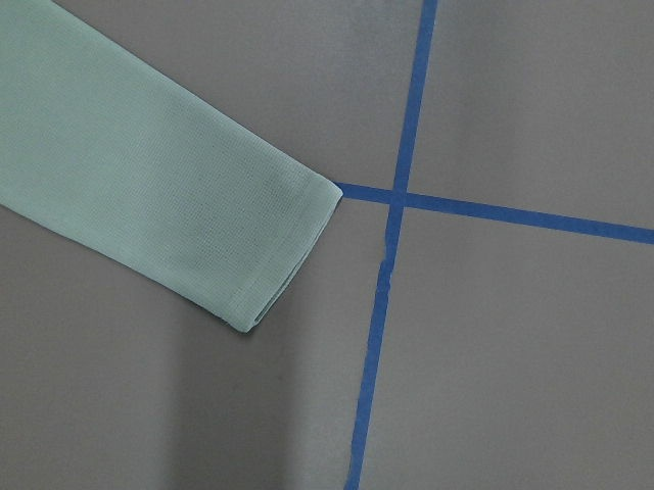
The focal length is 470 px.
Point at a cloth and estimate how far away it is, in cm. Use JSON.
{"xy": [117, 158], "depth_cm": 34.1}
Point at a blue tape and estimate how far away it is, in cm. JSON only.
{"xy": [427, 15], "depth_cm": 33.3}
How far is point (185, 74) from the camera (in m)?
0.340
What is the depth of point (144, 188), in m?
0.341
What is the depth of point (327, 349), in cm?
33.8
